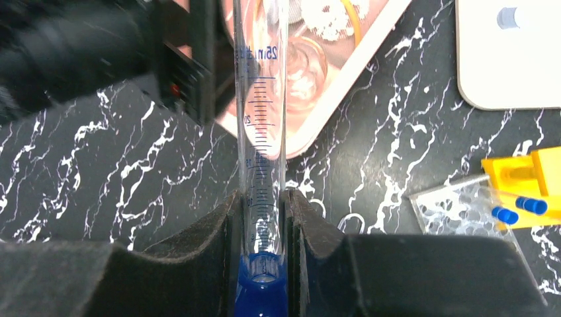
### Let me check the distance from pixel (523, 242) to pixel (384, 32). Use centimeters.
27.6 cm.

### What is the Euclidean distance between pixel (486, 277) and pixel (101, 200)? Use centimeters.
49.3 cm.

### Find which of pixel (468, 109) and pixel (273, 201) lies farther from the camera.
Pixel (468, 109).

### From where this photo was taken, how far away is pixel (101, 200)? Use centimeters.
42.6 cm.

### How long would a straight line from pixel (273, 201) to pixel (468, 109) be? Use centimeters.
30.2 cm.

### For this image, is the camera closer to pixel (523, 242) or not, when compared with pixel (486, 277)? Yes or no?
No.

